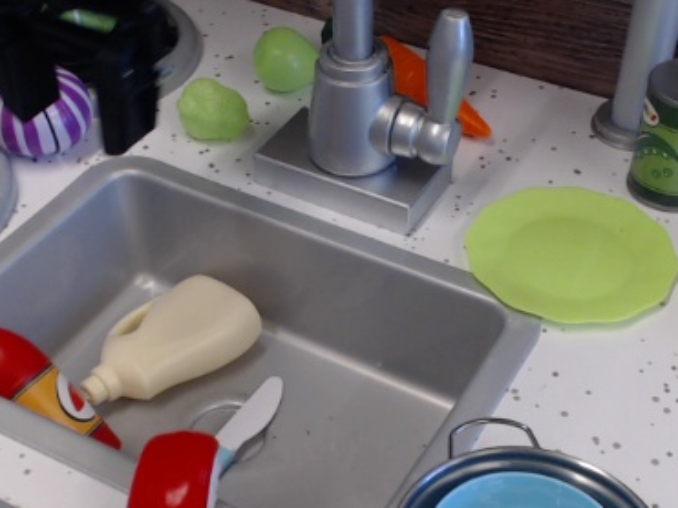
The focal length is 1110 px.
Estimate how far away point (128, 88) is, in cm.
43.8
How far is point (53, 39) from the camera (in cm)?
45.0
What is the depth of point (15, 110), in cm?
48.0
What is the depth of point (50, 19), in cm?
45.1
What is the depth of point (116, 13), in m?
0.419
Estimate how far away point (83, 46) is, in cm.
44.4
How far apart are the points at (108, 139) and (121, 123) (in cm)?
1.4
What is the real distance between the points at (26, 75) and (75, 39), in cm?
4.6
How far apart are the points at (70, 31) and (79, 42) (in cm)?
0.6
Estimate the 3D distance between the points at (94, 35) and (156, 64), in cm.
3.3
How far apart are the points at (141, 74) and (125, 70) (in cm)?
0.8
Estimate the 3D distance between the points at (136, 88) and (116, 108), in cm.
1.1
